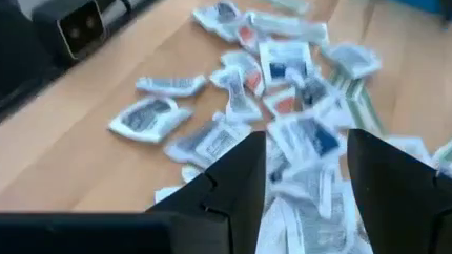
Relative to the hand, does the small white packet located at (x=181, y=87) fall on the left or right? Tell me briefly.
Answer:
Left, as far as I can tell.
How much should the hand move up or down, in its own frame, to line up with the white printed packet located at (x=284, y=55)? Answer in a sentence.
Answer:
It's 3.6 centimeters down.
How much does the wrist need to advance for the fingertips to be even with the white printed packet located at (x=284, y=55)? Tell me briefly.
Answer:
23.5 centimeters forward.
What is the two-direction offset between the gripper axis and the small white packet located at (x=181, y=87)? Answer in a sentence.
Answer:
You'd move 9.0 centimeters left and 4.9 centimeters down.
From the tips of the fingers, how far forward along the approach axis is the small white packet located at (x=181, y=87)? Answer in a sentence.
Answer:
I'd say 17.7 centimeters.
